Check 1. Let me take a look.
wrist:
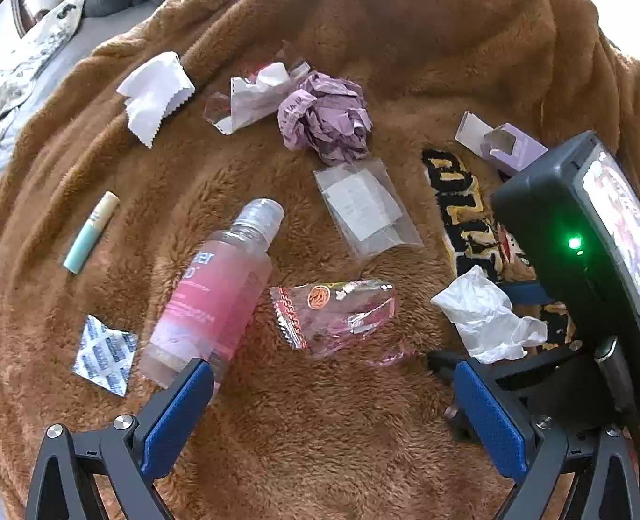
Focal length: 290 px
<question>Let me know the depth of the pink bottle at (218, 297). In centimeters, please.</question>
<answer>Approx. 13.6 centimeters</answer>
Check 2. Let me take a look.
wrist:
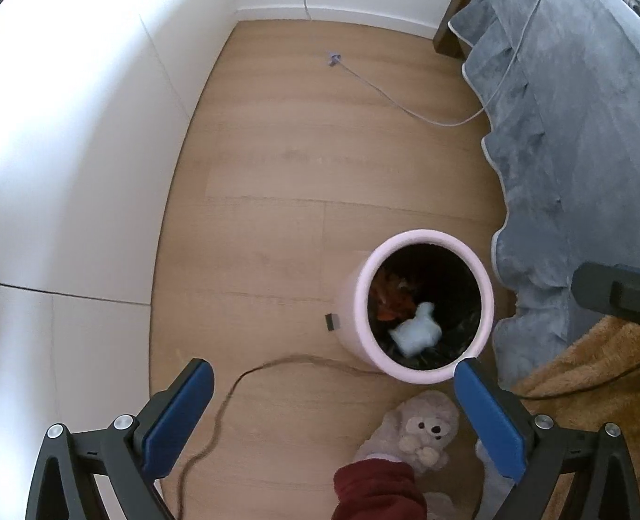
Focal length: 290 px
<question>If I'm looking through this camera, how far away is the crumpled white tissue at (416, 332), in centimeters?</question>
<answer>Approx. 39.0 centimeters</answer>
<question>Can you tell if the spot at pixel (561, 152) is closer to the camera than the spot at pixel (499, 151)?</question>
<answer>Yes</answer>
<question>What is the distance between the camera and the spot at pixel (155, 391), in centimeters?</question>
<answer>Approx. 44.2 centimeters</answer>
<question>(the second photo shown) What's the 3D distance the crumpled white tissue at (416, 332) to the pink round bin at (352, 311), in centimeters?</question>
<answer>Approx. 15.9 centimeters</answer>
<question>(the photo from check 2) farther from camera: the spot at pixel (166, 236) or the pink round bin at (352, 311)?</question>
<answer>The spot at pixel (166, 236)</answer>
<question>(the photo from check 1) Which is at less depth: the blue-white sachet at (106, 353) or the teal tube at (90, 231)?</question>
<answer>The blue-white sachet</answer>
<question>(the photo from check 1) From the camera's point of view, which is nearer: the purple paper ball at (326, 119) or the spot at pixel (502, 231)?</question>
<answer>The purple paper ball at (326, 119)</answer>
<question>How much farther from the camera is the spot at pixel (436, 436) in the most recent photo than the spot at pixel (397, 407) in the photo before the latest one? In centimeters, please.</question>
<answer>21.7 centimeters</answer>
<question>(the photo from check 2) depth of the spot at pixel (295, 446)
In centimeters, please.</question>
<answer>Approx. 44.3 centimeters</answer>
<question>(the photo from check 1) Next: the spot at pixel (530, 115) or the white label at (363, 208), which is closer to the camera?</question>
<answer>The white label at (363, 208)</answer>
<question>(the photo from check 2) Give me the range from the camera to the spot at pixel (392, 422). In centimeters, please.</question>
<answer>Approx. 40.1 centimeters</answer>
